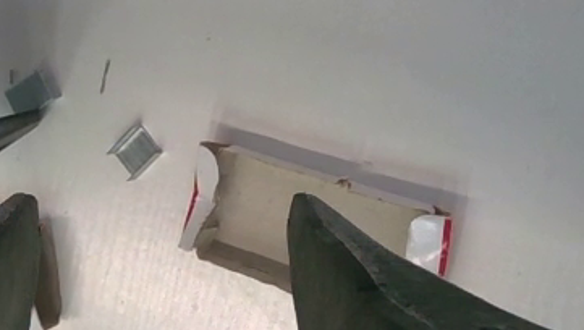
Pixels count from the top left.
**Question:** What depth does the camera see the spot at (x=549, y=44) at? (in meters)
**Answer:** 0.198 m

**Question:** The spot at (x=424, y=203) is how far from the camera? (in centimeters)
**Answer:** 21.2 cm

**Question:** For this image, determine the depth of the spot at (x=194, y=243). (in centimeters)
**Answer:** 22.5 cm

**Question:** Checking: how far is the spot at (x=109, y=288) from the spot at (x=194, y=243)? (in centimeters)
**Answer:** 4.8 cm

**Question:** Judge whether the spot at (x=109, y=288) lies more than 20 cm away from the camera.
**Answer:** yep

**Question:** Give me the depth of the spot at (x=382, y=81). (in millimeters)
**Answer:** 212 mm

